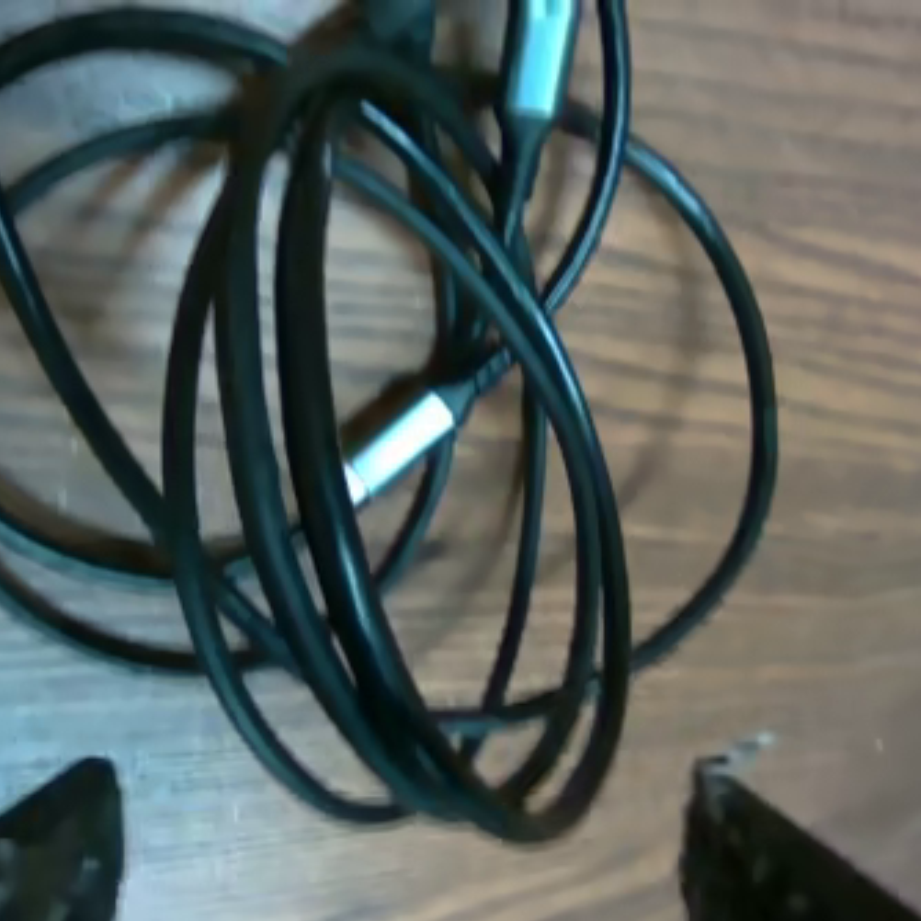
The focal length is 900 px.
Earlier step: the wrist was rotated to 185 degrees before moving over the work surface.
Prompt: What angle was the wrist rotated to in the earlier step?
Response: The wrist was rotated to 185 degrees.

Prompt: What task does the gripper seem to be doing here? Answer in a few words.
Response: Probably picking up a cable

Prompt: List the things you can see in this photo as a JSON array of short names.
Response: ["coiled black cable", "silver connectors", "wood-grain surface", "dark gripper fingers"]

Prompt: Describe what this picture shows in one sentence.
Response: A loosely coiled black cable with silver connectors lies on a wood-grain surface, with two dark gripper fingers at the bottom corners.

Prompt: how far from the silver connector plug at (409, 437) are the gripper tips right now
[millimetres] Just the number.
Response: 85

